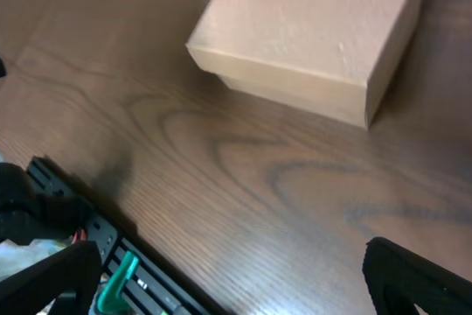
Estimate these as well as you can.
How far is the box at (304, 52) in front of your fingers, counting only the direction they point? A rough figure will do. About 19 cm.
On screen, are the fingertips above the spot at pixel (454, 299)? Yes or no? Yes.
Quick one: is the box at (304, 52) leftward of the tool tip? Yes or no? No.
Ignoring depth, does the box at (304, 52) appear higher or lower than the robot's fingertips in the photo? Higher.
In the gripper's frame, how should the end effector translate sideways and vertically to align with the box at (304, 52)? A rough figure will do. 6 cm right; 5 cm up.
